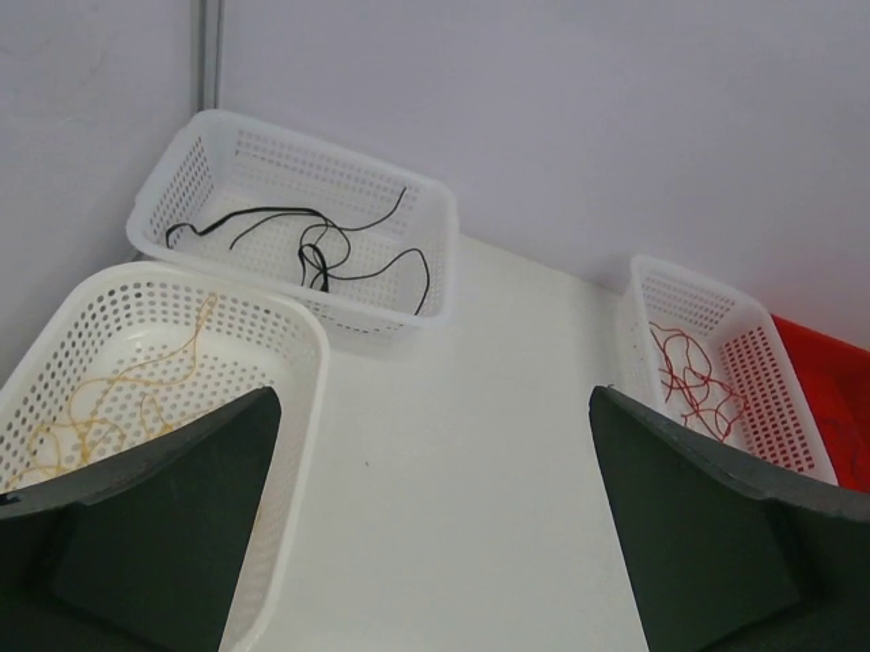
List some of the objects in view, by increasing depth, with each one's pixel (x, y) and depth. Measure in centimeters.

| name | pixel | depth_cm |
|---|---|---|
| white plastic basket | [136, 352] | 55.3 |
| white plastic basket | [220, 162] | 71.5 |
| black cable | [310, 256] | 71.8 |
| white plastic basket | [776, 425] | 75.9 |
| red cable | [693, 386] | 83.2 |
| red plastic bin | [833, 375] | 98.9 |

